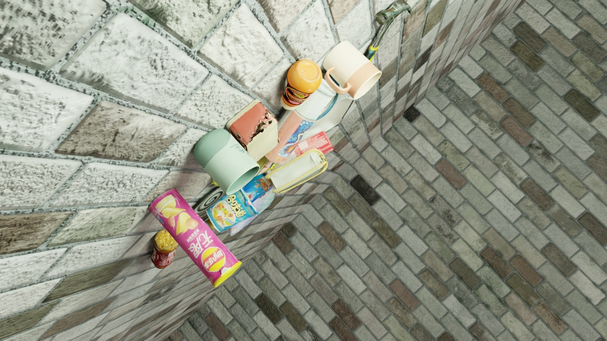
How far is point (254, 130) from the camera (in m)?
0.867
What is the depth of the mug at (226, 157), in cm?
83.2
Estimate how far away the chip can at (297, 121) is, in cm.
99.1
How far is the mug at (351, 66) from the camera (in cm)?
95.2
